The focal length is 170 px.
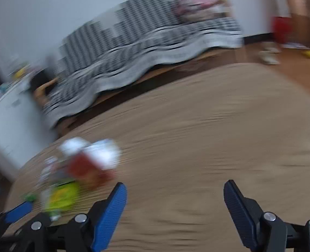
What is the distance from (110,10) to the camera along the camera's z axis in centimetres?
129.2

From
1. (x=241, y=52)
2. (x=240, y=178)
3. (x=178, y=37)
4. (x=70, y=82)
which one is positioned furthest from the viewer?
(x=70, y=82)

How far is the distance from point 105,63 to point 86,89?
0.232m

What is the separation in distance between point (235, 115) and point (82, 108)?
1.139 m

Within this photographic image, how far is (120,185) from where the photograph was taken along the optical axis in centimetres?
10.7

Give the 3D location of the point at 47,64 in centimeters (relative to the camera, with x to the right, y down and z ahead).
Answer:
(-132.1, -76.9, 161.0)

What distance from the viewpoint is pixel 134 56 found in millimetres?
1036

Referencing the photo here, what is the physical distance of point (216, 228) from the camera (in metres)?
0.171

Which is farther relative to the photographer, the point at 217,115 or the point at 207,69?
the point at 207,69

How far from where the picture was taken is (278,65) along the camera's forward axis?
1.101 meters

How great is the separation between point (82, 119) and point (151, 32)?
1194mm

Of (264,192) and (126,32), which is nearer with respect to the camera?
(264,192)

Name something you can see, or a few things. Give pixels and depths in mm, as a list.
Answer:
- reddish-brown packet (88,168): 280 mm

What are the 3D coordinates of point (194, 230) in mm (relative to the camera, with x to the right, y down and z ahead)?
(49, 136, 181)

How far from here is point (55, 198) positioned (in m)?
0.280

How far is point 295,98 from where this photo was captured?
0.259 m

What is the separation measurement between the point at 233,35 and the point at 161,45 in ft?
1.621

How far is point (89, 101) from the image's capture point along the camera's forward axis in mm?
1162
